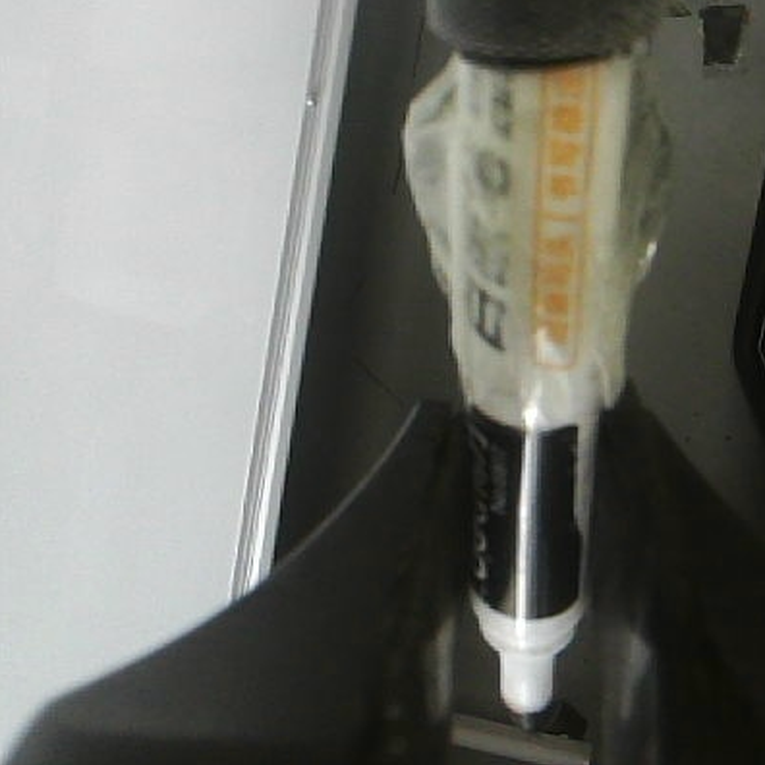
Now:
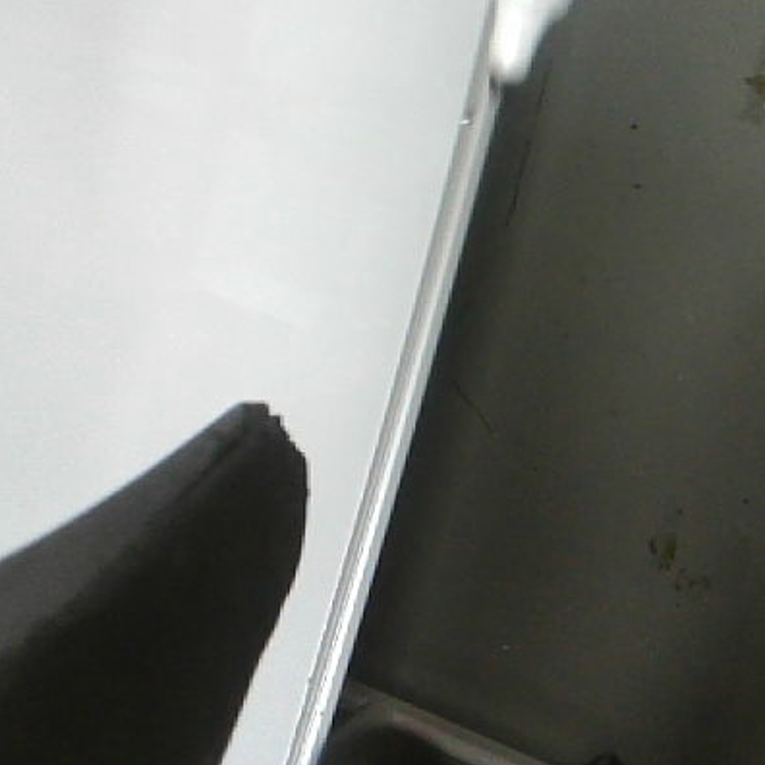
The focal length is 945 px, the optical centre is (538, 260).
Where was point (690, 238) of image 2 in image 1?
hidden
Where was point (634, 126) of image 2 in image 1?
hidden
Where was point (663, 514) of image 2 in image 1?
hidden
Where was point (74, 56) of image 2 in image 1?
out of view
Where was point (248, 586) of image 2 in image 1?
on the gripper
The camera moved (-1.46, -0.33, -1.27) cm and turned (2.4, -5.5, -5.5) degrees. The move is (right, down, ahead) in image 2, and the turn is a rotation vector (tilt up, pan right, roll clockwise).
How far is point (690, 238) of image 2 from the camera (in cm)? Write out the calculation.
Same point in image 1: hidden, so can't triangulate
Estimated depth ≈ 104.8 cm
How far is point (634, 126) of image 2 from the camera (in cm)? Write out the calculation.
Same point in image 1: hidden, so can't triangulate
Estimated depth ≈ 106.1 cm
